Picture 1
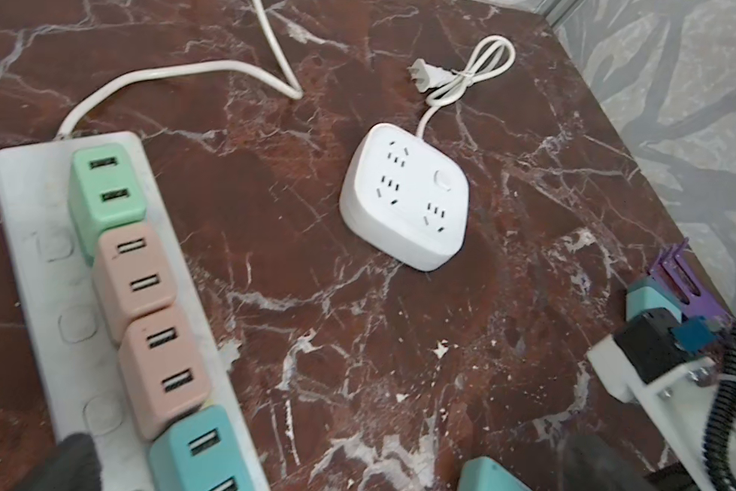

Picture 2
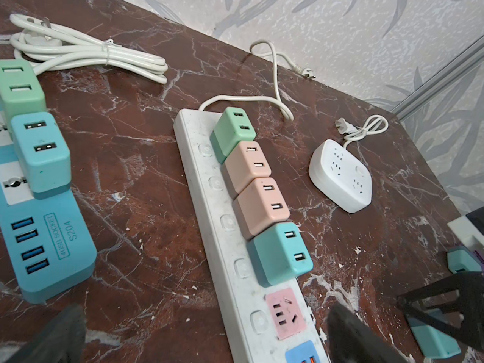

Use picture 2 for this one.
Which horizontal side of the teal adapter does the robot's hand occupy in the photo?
Right

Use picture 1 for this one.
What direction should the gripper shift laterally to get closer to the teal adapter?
Left

